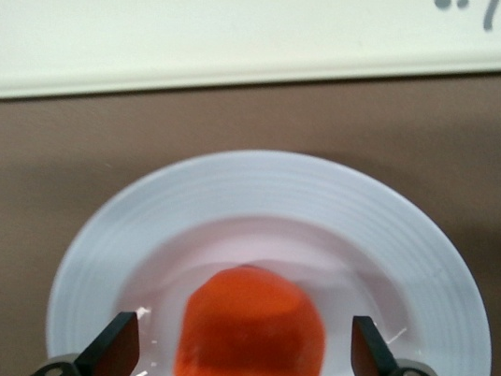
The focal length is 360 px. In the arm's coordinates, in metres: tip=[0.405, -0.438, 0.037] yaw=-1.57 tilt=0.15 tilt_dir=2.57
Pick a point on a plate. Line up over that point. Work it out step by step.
Plate: at (301, 217)
Going straight down, the gripper lands at: (245, 335)
Error right in the picture: about 0.026 m
Error up in the picture: about 0.051 m
Picture right, in the arm's axes = (cos(yaw), sin(yaw)) = (cos(-1.57), sin(-1.57)) = (0.001, -1.000)
Picture up, in the arm's axes = (-sin(yaw), cos(yaw)) = (1.000, 0.001)
Move = error right * picture right + error up * picture up = 0.026 * (0.001, -1.000) + 0.051 * (1.000, 0.001) = (0.051, -0.026) m
Target = tip + move = (0.405, -0.438) + (0.051, -0.026) = (0.456, -0.464) m
Length of the move = sqrt(0.051^2 + (-0.026)^2) = 0.057 m
Lined up to begin with (within 0.02 m)? 0.057 >= 0.02, so no
